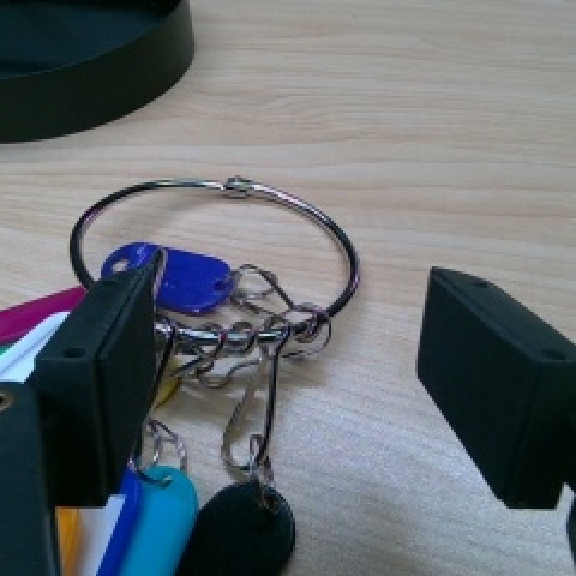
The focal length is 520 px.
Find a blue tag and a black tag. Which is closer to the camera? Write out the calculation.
Blue tag: at (195, 286), depth ≈ 15.9 cm
Black tag: at (241, 543), depth ≈ 11.3 cm
Depths: 11.3 < 15.9
Answer: black tag
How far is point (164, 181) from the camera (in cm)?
19.9
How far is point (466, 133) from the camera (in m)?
0.213
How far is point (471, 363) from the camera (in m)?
0.084
